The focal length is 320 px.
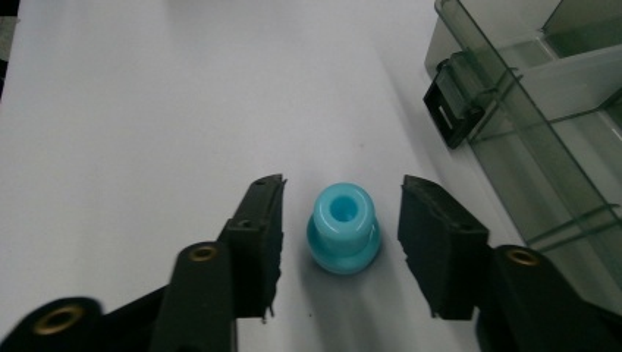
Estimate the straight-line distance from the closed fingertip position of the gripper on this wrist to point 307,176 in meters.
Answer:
0.028

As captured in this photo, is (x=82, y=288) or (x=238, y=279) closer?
(x=238, y=279)

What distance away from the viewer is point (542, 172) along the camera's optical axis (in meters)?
0.096

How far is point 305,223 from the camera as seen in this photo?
12.9 centimetres

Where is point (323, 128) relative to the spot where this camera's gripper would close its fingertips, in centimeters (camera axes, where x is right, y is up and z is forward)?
(-0.3, 2.9, 3.6)

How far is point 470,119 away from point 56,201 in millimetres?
176

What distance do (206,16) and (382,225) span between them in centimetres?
15.8

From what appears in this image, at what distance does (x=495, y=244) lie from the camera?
0.393ft

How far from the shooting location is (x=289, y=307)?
0.378 ft

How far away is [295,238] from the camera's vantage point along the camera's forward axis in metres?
0.126

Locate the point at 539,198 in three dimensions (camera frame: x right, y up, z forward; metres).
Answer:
(0.074, -0.007, 0.103)

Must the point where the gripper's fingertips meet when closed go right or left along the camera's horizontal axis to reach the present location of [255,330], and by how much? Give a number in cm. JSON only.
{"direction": "left", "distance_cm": 2.8}

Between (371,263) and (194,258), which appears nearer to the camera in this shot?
(194,258)

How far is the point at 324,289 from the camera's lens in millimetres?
117

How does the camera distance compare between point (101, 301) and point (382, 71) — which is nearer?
point (101, 301)

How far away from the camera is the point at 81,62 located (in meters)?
0.179

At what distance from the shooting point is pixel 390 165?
13.7 centimetres

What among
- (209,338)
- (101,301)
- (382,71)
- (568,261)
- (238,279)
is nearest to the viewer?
(209,338)

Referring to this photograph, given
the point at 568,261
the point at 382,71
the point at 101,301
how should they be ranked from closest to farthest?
1. the point at 568,261
2. the point at 101,301
3. the point at 382,71

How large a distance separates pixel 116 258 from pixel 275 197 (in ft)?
0.284

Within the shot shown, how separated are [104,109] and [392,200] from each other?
0.149 metres

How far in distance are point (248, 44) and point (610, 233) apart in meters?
0.170

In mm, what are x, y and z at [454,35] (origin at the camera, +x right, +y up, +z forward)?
(54, 53, 120)

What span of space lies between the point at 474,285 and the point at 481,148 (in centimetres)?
7.6

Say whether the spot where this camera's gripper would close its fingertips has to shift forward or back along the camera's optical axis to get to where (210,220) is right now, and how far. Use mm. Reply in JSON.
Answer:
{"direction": "forward", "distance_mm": 20}

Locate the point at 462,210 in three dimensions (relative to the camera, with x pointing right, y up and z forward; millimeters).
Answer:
(35, -8, 73)

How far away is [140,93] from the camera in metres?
0.166
